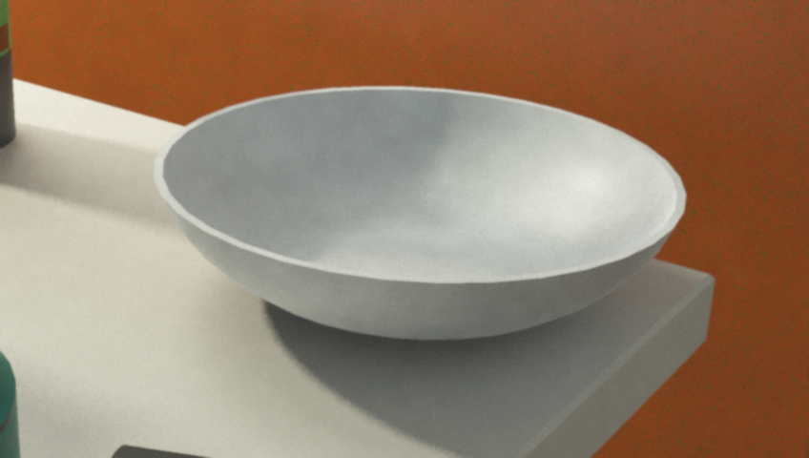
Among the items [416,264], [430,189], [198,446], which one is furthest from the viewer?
[430,189]

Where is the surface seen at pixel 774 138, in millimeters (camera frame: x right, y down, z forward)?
(172, -42, 685)

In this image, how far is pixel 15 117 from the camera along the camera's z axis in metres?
0.67

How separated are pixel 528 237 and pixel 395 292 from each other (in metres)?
0.13

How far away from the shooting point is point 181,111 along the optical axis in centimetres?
87.8

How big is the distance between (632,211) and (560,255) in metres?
0.03

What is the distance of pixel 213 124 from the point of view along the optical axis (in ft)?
1.80

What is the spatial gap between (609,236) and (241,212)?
0.13 metres

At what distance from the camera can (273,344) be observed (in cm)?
47.9

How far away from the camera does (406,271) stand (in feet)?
1.73

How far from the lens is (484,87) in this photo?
760 mm

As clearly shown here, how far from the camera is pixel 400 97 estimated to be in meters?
0.59

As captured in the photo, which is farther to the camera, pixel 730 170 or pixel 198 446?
pixel 730 170

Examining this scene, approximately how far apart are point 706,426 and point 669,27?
0.21m

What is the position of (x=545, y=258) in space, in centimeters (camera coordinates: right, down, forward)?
(5.2, 1.1, 54.1)

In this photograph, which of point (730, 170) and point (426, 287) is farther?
point (730, 170)

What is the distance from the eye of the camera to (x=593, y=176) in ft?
1.83

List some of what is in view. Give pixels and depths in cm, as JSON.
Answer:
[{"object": "bowl", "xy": [418, 207], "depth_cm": 57.5}]
